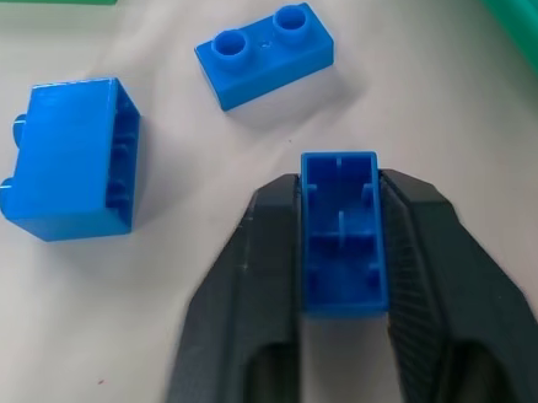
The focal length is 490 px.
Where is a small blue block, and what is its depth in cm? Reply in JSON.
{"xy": [69, 191], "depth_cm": 9.4}
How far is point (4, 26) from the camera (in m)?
0.135
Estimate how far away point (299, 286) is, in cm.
6.5
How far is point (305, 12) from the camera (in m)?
0.117
